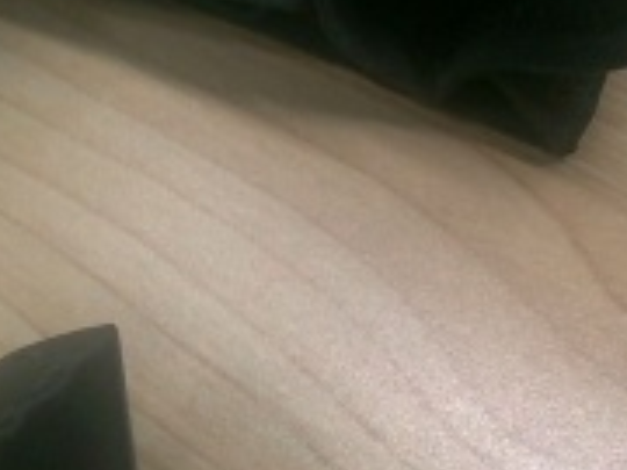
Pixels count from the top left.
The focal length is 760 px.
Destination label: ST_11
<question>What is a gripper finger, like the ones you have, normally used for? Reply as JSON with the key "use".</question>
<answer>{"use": "gripping and holding objects"}</answer>
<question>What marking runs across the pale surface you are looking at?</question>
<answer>Wavy wood grain lines</answer>
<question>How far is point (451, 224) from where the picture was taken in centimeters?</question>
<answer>11.8</answer>
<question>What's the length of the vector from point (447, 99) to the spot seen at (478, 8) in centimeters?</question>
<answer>1.5</answer>
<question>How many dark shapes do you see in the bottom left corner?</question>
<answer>One</answer>
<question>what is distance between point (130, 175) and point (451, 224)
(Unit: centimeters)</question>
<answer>5.4</answer>
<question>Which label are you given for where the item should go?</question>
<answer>ST_11</answer>
